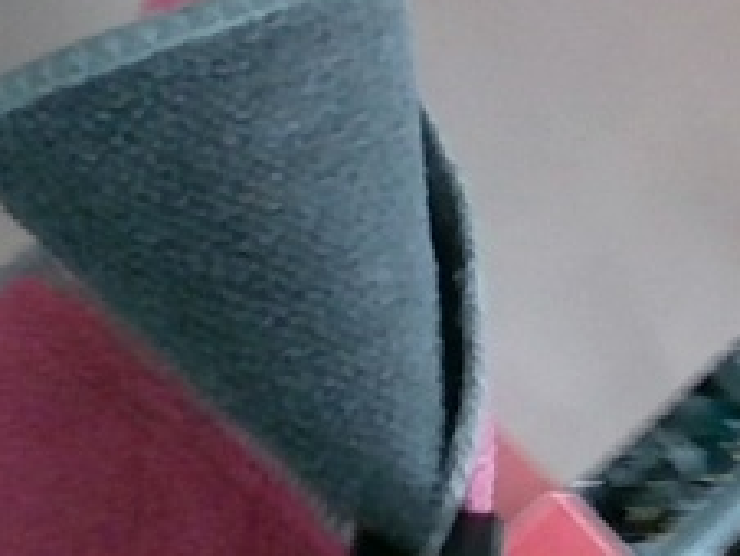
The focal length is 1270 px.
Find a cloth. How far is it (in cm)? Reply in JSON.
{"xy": [224, 158], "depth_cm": 18.0}
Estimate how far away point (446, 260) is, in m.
0.226
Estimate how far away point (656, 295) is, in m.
1.017
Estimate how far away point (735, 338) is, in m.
1.188
